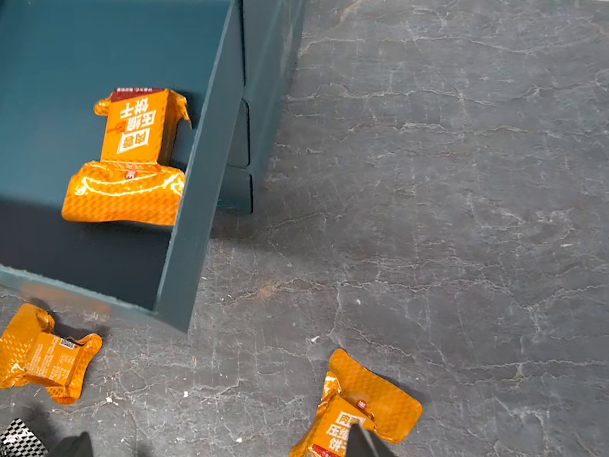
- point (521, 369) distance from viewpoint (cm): 33.5
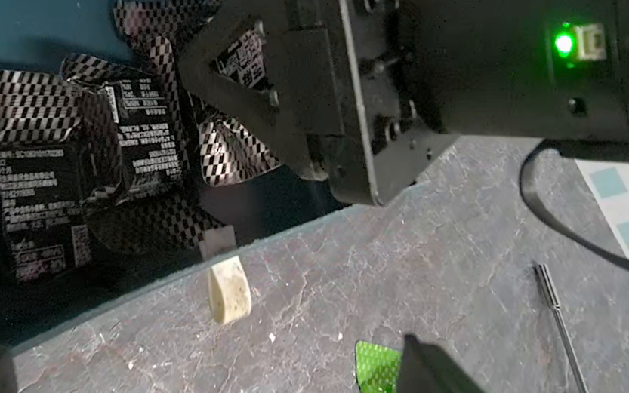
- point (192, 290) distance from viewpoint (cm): 29.1
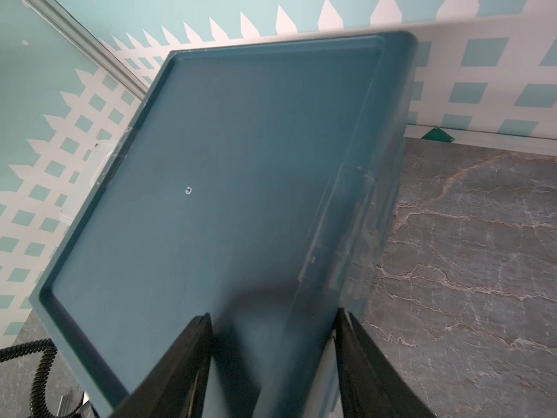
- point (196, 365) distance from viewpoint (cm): 8.0
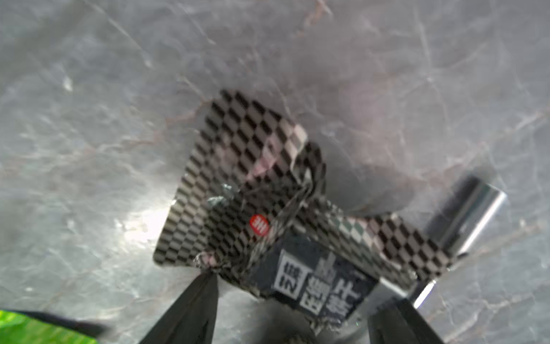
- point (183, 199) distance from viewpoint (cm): 8.4
